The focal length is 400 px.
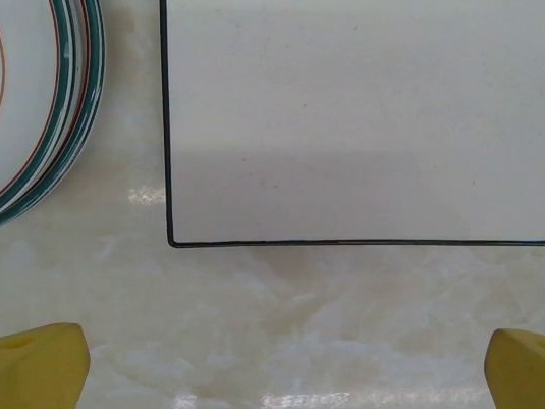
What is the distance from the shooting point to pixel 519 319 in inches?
9.72

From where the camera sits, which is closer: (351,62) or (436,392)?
(351,62)

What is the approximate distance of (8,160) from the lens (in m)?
0.189

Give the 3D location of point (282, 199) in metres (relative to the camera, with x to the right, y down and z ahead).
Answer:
(0.006, -0.003, 0.231)

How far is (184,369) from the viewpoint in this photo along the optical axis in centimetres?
24.5

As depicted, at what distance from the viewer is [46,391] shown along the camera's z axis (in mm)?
82

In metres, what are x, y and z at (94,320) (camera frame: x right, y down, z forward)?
(-0.105, 0.068, 0.239)

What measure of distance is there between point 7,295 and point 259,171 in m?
0.162

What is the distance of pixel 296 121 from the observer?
224 millimetres

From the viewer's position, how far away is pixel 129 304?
0.780 ft

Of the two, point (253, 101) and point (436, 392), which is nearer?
point (253, 101)

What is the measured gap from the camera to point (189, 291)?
237 millimetres

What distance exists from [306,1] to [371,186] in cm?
10.8

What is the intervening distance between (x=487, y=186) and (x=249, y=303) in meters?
0.158

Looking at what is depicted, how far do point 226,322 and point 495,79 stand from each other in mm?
211

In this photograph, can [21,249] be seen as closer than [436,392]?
Yes

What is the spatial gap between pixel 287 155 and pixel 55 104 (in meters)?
0.117

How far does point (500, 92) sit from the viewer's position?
22.5 cm

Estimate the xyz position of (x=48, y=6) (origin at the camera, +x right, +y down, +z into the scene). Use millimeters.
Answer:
(-99, -87, 177)

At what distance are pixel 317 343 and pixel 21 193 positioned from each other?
0.181 meters

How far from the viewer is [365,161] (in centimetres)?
22.8
